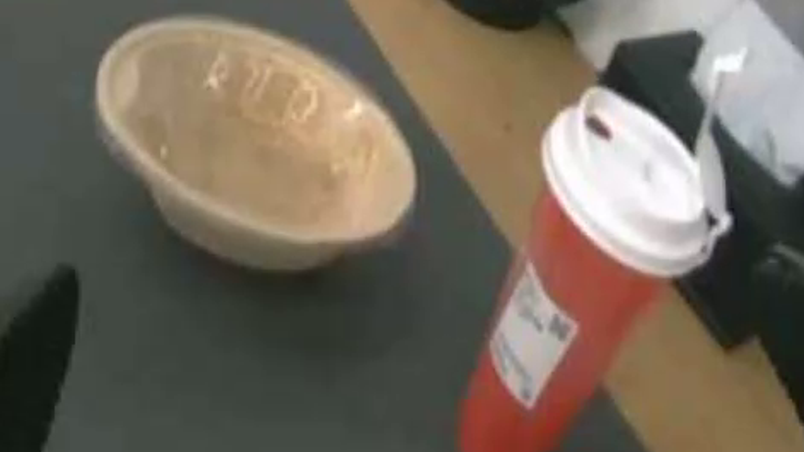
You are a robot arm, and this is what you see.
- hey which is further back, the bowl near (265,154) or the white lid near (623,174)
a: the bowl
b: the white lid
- a
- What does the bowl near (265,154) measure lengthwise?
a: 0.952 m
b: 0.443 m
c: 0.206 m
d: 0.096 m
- c
